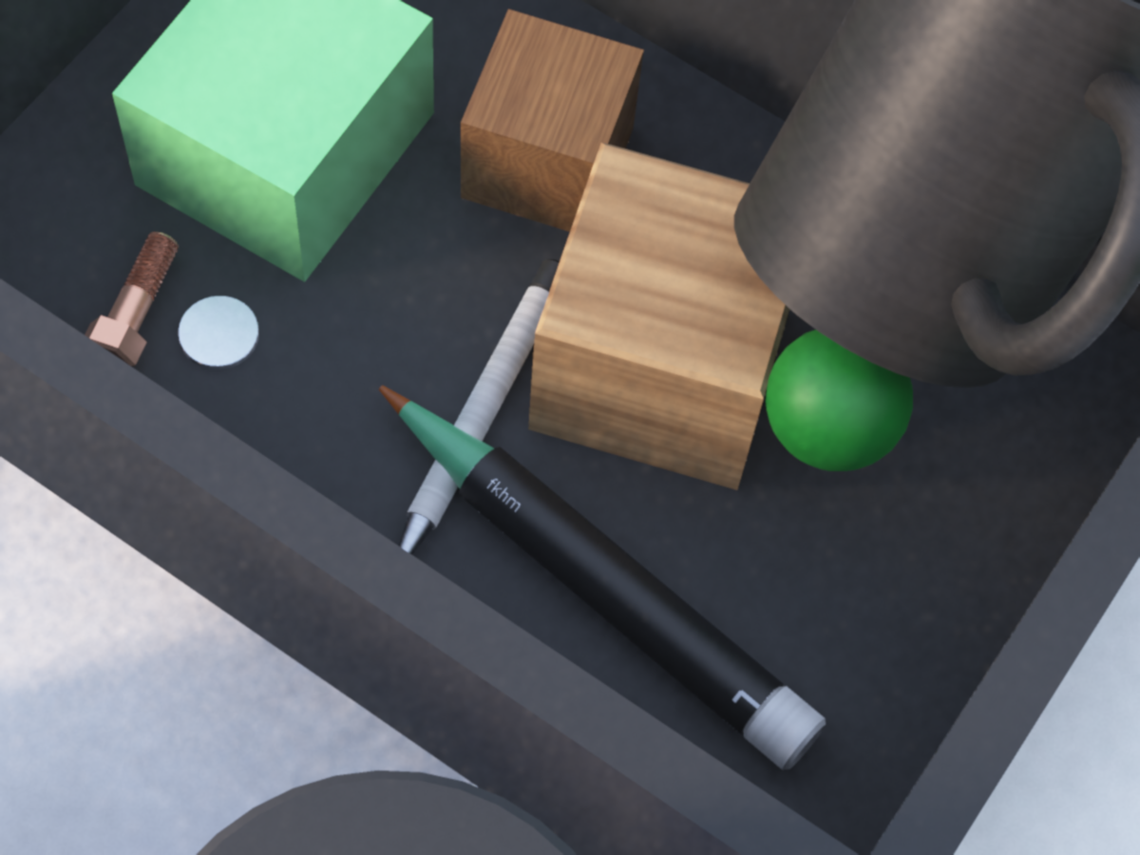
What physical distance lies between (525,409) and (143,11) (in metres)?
0.15

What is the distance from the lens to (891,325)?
1.492 ft

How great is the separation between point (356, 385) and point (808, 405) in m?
0.12

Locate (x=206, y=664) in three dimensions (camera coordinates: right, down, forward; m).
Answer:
(-0.082, 0.054, 0.511)

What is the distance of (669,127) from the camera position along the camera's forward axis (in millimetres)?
574

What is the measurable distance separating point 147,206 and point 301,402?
6.7 cm

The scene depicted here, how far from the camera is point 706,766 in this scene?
0.43 metres

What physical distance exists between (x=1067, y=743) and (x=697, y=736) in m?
0.09

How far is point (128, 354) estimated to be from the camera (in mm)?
530

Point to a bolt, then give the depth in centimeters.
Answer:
[134, 300], 53.5 centimeters

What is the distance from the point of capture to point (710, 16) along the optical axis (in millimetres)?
561

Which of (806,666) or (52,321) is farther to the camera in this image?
(806,666)

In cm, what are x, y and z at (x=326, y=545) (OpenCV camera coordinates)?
(-4.8, 2.3, 44.4)

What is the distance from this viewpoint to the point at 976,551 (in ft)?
1.73

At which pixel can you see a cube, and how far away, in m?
[656,322], 0.492 m

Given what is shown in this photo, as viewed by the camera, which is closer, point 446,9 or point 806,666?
point 806,666

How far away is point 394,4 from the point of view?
21.16 inches

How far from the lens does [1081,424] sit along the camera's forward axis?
1.785 ft

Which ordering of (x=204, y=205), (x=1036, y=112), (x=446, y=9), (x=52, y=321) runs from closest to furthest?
(x=1036, y=112) < (x=52, y=321) < (x=204, y=205) < (x=446, y=9)
